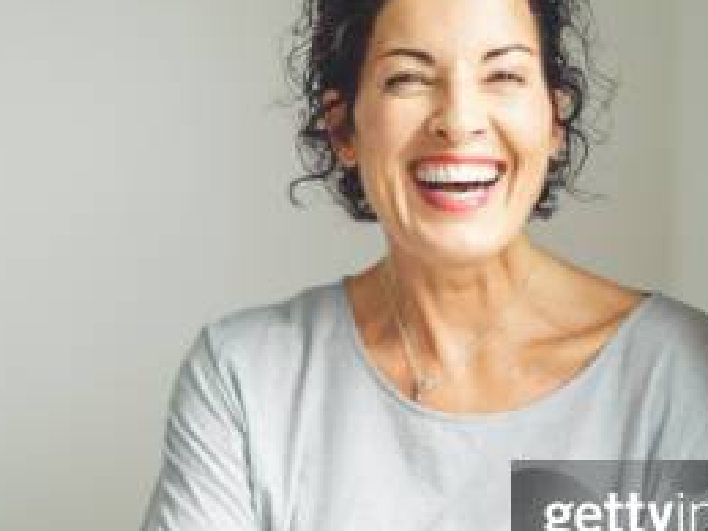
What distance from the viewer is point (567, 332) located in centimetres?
147

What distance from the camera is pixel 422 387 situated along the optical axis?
4.85ft

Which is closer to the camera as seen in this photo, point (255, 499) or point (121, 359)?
point (255, 499)

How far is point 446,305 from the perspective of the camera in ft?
4.92

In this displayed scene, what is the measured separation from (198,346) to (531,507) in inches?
16.1

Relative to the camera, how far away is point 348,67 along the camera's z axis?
1.47m

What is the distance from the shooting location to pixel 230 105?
2212 millimetres

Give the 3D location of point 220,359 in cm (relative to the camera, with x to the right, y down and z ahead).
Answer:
(-14, 10, 151)

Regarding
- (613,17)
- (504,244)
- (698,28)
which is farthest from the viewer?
(613,17)

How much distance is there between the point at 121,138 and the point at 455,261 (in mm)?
930

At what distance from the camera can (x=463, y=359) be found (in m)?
1.48

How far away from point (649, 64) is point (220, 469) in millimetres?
998

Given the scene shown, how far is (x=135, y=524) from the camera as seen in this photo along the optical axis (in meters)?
2.26

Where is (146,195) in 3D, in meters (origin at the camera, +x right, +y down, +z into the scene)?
(-0.32, -0.11, 2.21)

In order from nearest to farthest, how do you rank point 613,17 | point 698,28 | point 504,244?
point 504,244, point 698,28, point 613,17

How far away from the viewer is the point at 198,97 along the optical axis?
221 centimetres

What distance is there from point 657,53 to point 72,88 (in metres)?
0.88

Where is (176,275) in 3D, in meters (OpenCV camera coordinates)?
(-0.27, 0.02, 2.21)

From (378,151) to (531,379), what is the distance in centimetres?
27

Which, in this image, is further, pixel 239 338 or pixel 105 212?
pixel 105 212

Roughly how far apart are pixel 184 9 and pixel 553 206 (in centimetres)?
80

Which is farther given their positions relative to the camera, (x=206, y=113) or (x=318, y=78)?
(x=206, y=113)

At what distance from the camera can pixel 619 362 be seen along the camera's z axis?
1410 mm
